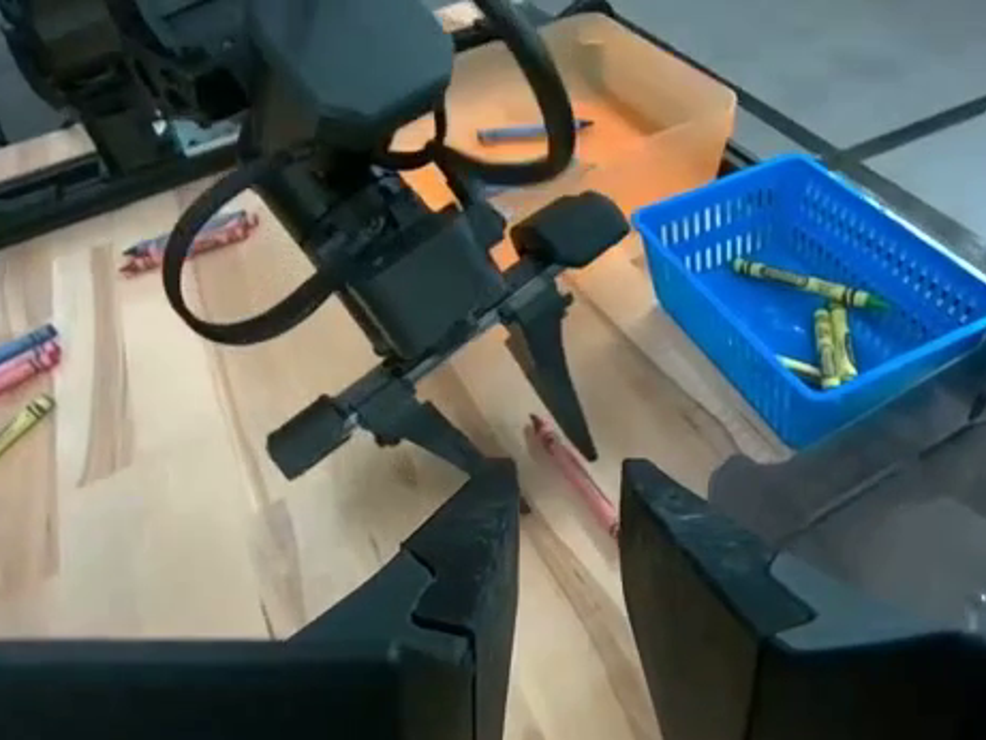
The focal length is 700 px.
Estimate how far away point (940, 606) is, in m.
0.273
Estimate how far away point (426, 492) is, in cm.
34.0
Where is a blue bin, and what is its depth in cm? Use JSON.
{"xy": [779, 214], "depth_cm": 40.8}
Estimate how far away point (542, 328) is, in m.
0.303
